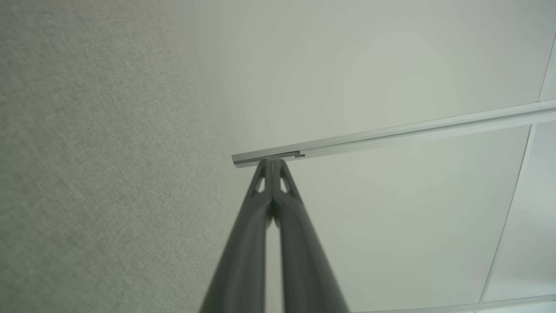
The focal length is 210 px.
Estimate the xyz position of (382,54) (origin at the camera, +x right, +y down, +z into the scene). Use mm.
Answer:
(292, -266, 594)

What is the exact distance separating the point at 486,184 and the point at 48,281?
0.976 metres

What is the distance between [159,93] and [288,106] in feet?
1.575

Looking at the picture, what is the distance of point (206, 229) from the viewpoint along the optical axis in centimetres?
27.4

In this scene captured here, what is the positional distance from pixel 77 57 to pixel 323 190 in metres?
0.713

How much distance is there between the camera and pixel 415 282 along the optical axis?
2.782 feet

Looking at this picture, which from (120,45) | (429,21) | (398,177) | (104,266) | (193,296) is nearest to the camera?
(104,266)

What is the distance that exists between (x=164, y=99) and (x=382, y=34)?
0.586 meters

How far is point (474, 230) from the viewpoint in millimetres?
729

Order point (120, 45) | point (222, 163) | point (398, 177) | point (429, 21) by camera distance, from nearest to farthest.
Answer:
point (120, 45), point (222, 163), point (429, 21), point (398, 177)

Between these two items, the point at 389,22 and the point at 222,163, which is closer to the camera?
the point at 222,163

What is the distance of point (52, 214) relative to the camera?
0.121 metres

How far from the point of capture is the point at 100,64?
171 millimetres

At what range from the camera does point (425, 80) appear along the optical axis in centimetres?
60.6

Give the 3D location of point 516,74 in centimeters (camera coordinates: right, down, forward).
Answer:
(65.7, -21.0, 55.9)

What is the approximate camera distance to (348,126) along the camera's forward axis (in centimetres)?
69.3

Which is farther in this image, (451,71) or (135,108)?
(451,71)

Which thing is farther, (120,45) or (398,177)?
(398,177)

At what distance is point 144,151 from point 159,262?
0.102 m

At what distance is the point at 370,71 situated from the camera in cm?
61.5

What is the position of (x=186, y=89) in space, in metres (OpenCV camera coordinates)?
(-0.129, -0.086, 0.303)

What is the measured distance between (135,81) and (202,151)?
0.126m

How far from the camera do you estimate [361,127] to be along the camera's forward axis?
0.688 meters
